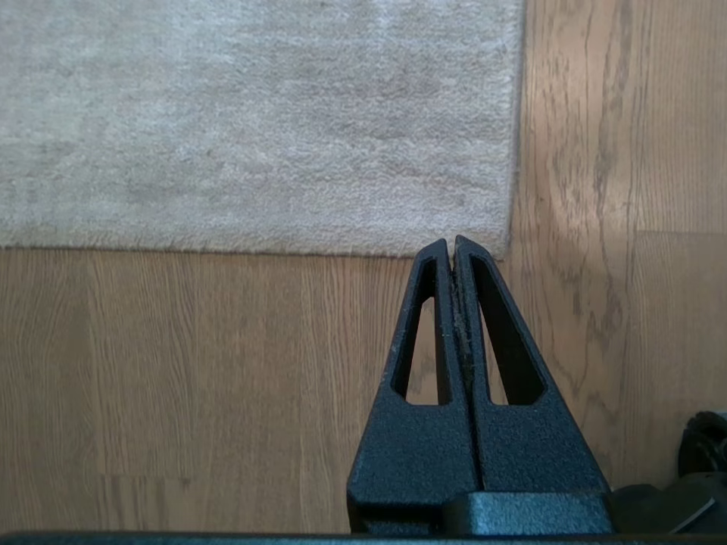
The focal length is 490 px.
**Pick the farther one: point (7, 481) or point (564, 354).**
Point (7, 481)

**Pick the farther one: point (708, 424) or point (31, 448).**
Point (31, 448)

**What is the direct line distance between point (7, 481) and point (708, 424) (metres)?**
Around 0.856 m

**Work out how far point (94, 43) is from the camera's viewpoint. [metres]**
Around 0.578 m

